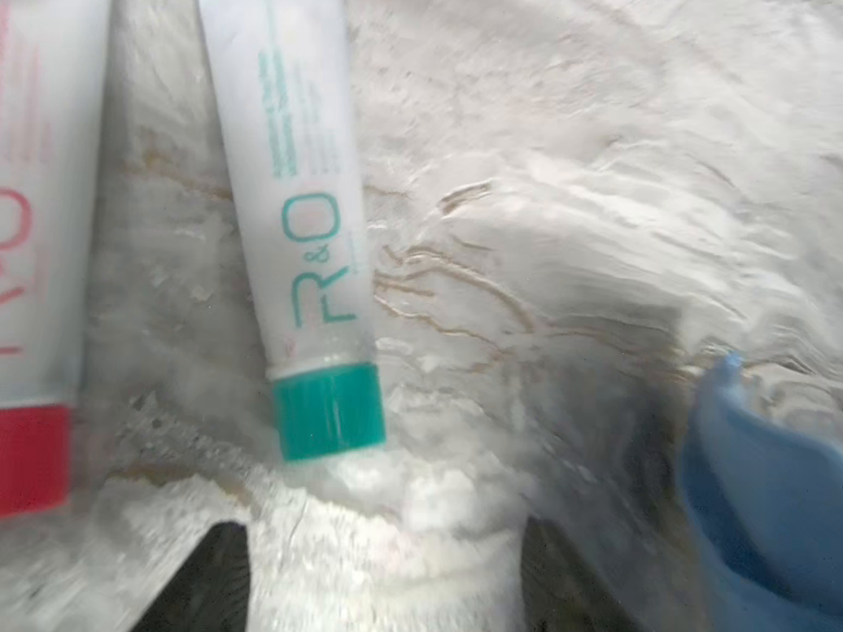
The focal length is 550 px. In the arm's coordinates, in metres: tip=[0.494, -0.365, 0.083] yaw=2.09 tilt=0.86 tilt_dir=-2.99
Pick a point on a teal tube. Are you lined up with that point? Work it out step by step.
Teal tube: pixel (286, 163)
Going straight down, the gripper lands at: (305, 521)
Gap right in the image ~ -0.016 m
Gap up in the image ~ 0.089 m
Image right, in the arm's axes = (cos(yaw), sin(yaw)) = (cos(2.09), sin(2.09)) = (-0.496, 0.868)
Image up, in the arm's axes = (-sin(yaw), cos(yaw)) = (-0.868, -0.496)
Move = gap right * image right + gap up * image up = -0.016 * (-0.496, 0.868) + 0.089 * (-0.868, -0.496) = (-0.069, -0.058) m
Goal = tip + move = (0.494, -0.365) + (-0.069, -0.058) = (0.425, -0.423) m
Length of the move = sqrt((-0.069)**2 + (-0.058)**2) = 0.090 m
Lined up (within 0.02 m)? 0.090 >= 0.02, so no
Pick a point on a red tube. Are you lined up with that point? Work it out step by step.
Red tube: pixel (1, 189)
Going straight down, the gripper lands at: (305, 521)
Gap right in the image ~ -0.080 m
Gap up in the image ~ 0.070 m
Image right, in the arm's axes = (cos(yaw), sin(yaw)) = (cos(2.09), sin(2.09)) = (-0.496, 0.868)
Image up, in the arm's axes = (-sin(yaw), cos(yaw)) = (-0.868, -0.496)
Move = gap right * image right + gap up * image up = -0.080 * (-0.496, 0.868) + 0.070 * (-0.868, -0.496) = (-0.021, -0.104) m
Goal = tip + move = (0.494, -0.365) + (-0.021, -0.104) = (0.473, -0.469) m
Length of the move = sqrt((-0.021)**2 + (-0.104)**2) = 0.106 m
Lined up (within 0.02 m)? 0.106 >= 0.02, so no
